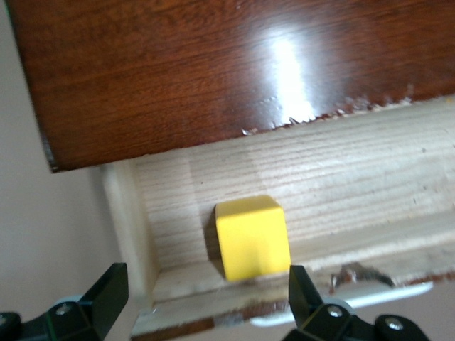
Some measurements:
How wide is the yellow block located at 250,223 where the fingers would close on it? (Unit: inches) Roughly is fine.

approx. 2 inches

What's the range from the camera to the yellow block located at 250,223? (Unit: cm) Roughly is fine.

approx. 20 centimeters

